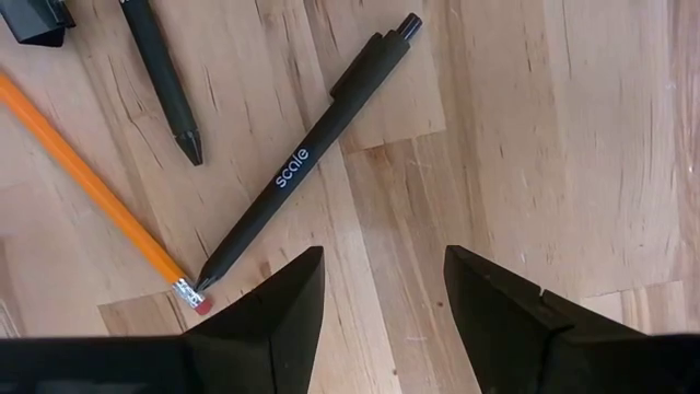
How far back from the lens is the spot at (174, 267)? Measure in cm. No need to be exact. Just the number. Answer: 16
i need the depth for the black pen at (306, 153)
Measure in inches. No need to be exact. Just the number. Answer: 6
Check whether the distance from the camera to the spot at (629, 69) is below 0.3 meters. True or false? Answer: True.
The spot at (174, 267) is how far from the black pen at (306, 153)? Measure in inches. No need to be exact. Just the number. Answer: 3
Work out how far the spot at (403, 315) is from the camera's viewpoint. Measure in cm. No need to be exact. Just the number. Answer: 16
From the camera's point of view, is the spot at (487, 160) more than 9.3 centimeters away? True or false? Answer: True.
